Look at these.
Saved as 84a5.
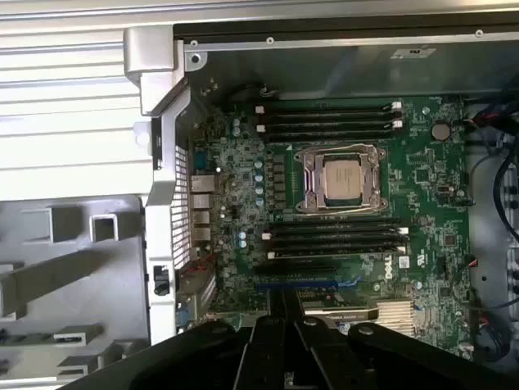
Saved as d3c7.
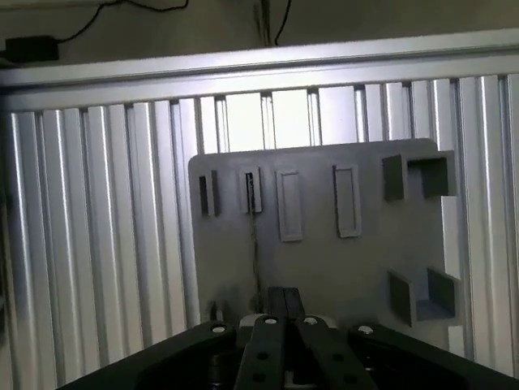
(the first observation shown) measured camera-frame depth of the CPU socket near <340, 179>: 35 centimetres
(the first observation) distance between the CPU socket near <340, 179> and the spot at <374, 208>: 5 centimetres
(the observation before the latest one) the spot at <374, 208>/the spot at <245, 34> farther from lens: the spot at <374, 208>
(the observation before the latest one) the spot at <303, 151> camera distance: 36 centimetres
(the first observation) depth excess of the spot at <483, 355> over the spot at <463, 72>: 6 centimetres
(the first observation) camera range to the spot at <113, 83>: 38 centimetres
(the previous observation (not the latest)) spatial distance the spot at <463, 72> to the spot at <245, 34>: 21 centimetres
